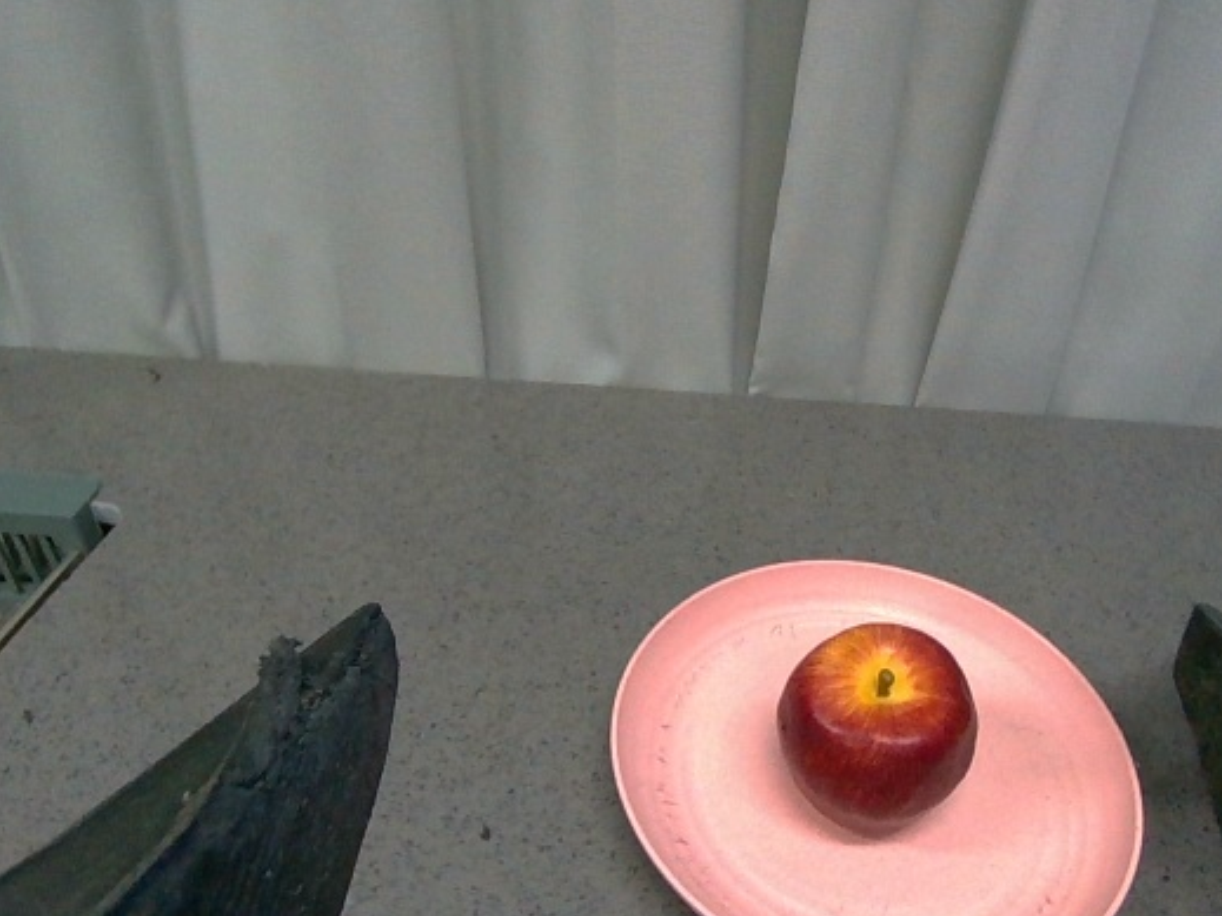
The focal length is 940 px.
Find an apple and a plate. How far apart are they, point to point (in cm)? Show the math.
Apple: at (877, 721), depth ≈ 36.2 cm
Plate: at (999, 886), depth ≈ 37.9 cm
Gap in the image plane ≈ 9.0 cm
Depth gap = 37.9 − 36.2 = 1.7 cm
Total distance = √(gap in the image plane² + depth gap²) = √(9.0² + 1.7²) = 9.2 cm
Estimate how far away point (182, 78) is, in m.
0.60
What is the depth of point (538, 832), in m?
0.39
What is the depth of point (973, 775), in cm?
42.1
